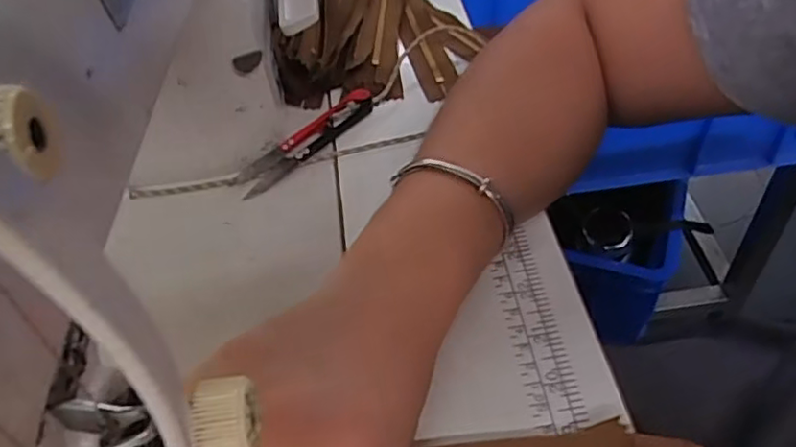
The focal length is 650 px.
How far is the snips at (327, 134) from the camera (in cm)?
41.1
